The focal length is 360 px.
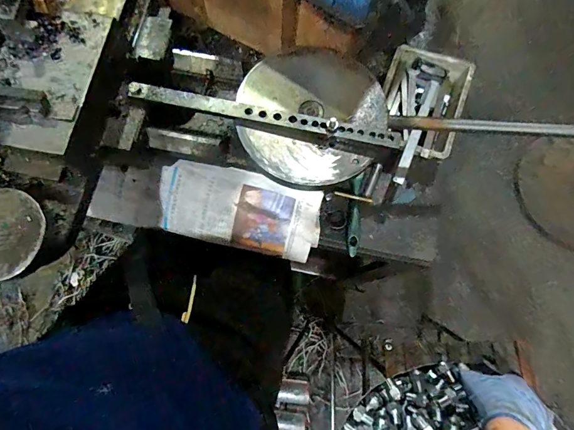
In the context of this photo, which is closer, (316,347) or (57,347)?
(57,347)

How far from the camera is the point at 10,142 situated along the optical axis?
1.182ft

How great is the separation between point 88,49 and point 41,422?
420 mm

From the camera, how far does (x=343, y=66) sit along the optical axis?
0.472 metres

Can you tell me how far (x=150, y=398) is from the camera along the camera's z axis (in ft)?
1.486

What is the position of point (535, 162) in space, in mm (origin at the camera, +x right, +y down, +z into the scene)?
(907, -194, 1336)

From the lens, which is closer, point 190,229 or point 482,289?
point 190,229

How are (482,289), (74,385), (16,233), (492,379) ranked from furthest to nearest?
1. (482,289)
2. (492,379)
3. (74,385)
4. (16,233)

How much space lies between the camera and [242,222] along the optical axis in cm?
53.1

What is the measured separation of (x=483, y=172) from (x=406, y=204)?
1035 millimetres

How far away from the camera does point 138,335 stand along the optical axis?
482 millimetres

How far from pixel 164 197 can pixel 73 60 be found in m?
0.218

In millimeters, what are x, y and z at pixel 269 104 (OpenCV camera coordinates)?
(-22, -134, 435)

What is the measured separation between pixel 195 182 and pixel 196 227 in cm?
6.8

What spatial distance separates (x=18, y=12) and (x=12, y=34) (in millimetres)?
25

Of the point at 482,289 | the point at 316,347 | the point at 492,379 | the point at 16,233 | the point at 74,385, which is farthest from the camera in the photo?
the point at 482,289

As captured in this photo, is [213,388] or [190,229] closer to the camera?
[213,388]

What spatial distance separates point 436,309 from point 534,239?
1.450 ft

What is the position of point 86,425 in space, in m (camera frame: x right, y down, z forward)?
(-0.232, 0.243, 0.407)

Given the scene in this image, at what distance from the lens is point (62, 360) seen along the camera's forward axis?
427 mm

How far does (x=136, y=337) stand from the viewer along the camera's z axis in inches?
18.89

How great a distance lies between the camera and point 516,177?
1367 mm

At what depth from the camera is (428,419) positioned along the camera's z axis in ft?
1.636
